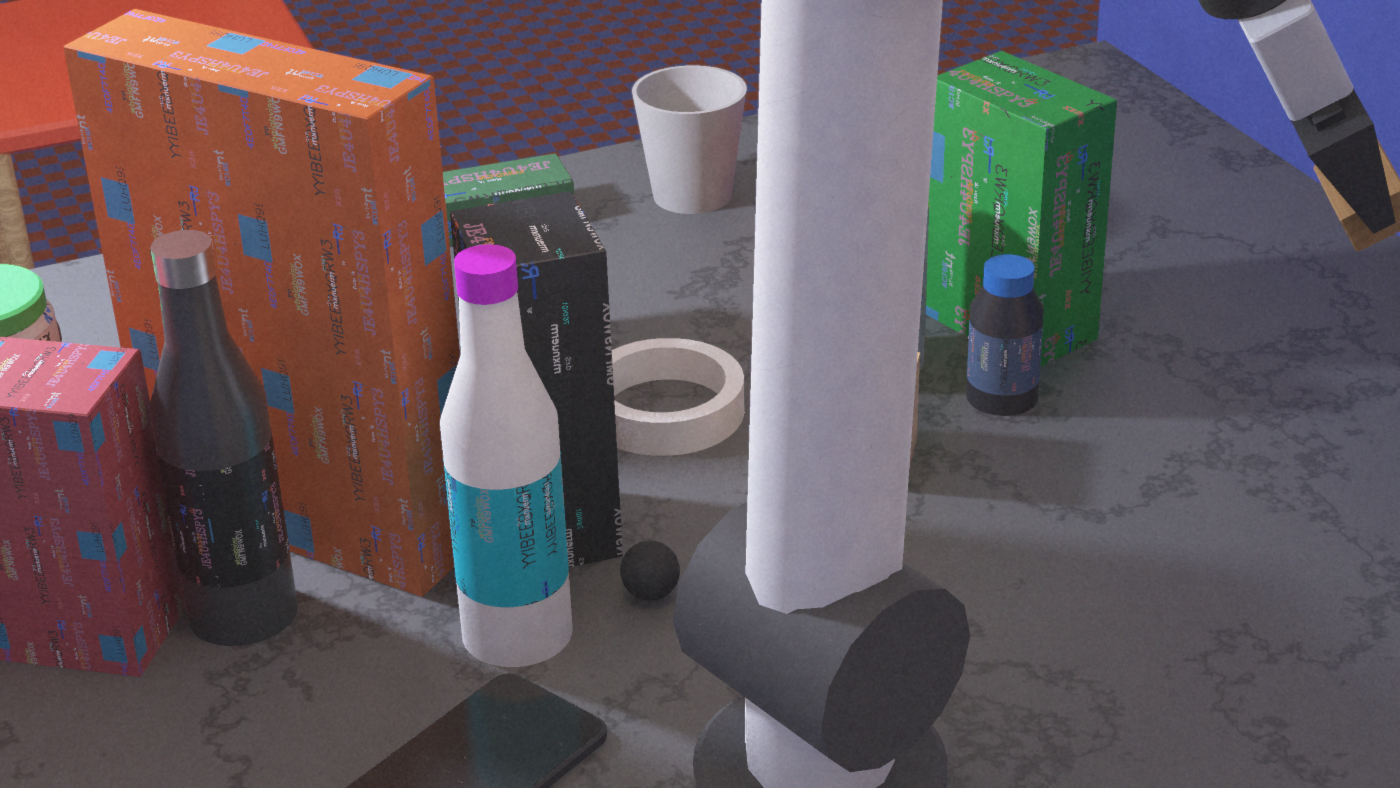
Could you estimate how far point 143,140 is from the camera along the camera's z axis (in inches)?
46.61

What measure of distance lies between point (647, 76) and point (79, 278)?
0.425m

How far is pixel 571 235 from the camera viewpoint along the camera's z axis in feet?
3.896

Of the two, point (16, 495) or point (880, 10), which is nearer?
point (880, 10)

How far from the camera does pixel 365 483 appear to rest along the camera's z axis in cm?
122.9

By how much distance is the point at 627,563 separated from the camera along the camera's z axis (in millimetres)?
1231

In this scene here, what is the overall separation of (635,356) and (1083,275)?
11.34 inches

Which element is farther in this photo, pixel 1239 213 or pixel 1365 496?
pixel 1239 213

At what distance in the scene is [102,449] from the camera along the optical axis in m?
1.130

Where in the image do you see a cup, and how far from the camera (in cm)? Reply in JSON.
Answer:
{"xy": [690, 140], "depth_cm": 158.7}

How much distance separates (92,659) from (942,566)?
0.466 m

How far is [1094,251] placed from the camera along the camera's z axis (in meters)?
1.425

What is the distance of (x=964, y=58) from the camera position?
390.2cm

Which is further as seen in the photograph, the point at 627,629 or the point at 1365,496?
the point at 1365,496

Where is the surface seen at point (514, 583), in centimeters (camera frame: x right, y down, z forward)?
(-9.6, 9.8, 117.0)

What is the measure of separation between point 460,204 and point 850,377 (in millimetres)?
697

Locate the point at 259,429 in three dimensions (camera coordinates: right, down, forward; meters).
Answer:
(-0.228, 0.018, 1.167)

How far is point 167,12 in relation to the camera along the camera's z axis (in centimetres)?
297.7
